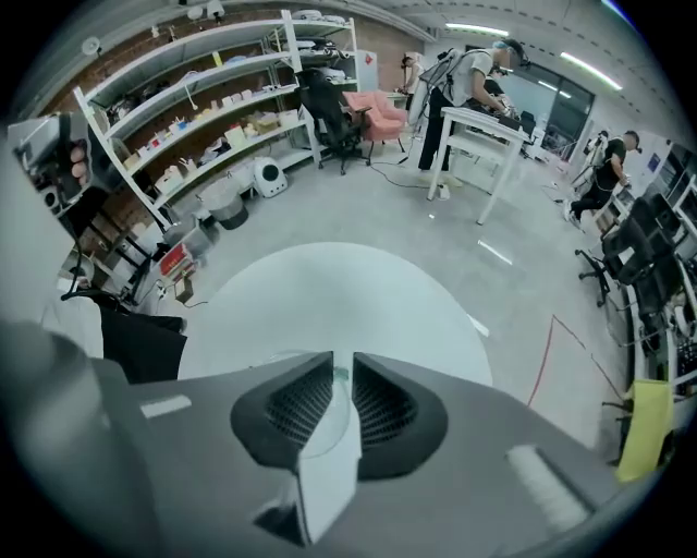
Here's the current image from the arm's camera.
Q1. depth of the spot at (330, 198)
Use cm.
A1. 155.5 cm

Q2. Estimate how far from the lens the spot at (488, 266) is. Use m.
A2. 1.006 m

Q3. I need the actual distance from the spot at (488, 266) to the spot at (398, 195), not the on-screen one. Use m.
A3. 1.028 m

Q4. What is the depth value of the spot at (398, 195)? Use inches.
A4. 58.9 in

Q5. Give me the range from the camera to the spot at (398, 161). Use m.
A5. 1.912 m

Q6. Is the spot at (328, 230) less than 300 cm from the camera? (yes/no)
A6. Yes

